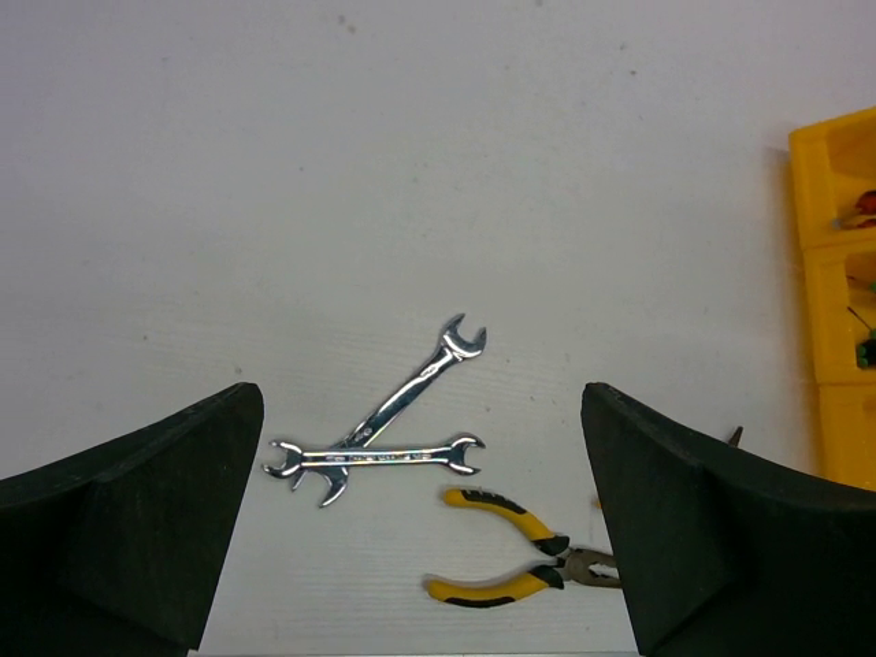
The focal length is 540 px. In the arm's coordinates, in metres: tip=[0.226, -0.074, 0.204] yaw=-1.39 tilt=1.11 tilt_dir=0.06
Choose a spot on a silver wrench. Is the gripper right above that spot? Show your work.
Silver wrench: pixel (333, 461)
Where the gripper would land: (352, 427)
Gap right in the image ≈ -0.012 m
Gap up in the image ≈ -0.022 m
Image right, in the arm's axes = (cos(yaw), sin(yaw)) = (cos(-1.39), sin(-1.39)) = (0.180, -0.984)
Image up, in the arm's axes = (-sin(yaw), cos(yaw)) = (0.984, 0.180)
Move = gap right * image right + gap up * image up = -0.012 * (0.180, -0.984) + (-0.022) * (0.984, 0.180) = (-0.024, 0.008) m
Goal = tip + move = (0.226, -0.074) + (-0.024, 0.008) = (0.202, -0.066) m
Length of the move = sqrt((-0.024)^2 + 0.008^2) = 0.025 m
Lined up (within 0.02 m)? 0.025 >= 0.02, so no
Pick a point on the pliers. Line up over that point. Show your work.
Pliers: pixel (576, 561)
Where the gripper would land: (352, 427)
Gap right in the image ≈ 0.157 m
Gap up in the image ≈ -0.092 m
Image right, in the arm's axes = (cos(yaw), sin(yaw)) = (cos(-1.39), sin(-1.39)) = (0.180, -0.984)
Image up, in the arm's axes = (-sin(yaw), cos(yaw)) = (0.984, 0.180)
Move = gap right * image right + gap up * image up = 0.157 * (0.180, -0.984) + (-0.092) * (0.984, 0.180) = (-0.062, -0.171) m
Goal = tip + move = (0.226, -0.074) + (-0.062, -0.171) = (0.164, -0.245) m
Length of the move = sqrt((-0.062)^2 + (-0.171)^2) = 0.182 m
Lined up before moving (within 0.02 m)? 0.182 >= 0.02, so no
